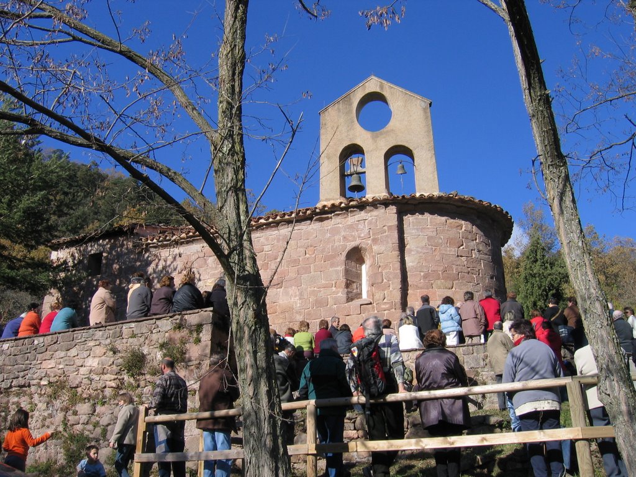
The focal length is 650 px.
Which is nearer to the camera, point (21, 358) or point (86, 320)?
point (21, 358)

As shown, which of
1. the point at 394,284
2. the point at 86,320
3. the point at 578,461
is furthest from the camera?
the point at 86,320

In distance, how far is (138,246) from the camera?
1773cm

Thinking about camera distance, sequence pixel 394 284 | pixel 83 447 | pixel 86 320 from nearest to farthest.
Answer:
pixel 83 447, pixel 394 284, pixel 86 320

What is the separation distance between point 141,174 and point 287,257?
34.2 feet

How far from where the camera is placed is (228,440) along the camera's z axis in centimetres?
729

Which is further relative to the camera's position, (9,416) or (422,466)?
(9,416)

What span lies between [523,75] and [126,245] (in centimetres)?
1402

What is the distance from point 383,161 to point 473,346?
6.92 m

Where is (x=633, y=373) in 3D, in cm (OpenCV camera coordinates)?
(314, 135, 652)

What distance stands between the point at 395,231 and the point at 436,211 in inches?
46.6

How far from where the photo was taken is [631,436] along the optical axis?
16.7 ft

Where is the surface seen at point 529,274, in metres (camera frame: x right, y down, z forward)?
(8.03, 1.38, 24.84)

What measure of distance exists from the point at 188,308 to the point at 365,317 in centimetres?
481

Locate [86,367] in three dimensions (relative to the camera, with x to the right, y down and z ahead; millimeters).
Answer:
(-4014, 2230, 11328)

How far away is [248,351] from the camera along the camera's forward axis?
5723 millimetres

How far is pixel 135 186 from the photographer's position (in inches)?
259

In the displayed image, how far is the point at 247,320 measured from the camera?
5801mm

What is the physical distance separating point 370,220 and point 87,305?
824 cm

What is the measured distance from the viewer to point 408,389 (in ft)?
30.7

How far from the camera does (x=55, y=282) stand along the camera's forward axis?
17.4 m

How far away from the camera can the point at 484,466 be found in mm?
7551

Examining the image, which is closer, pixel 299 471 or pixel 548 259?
pixel 299 471
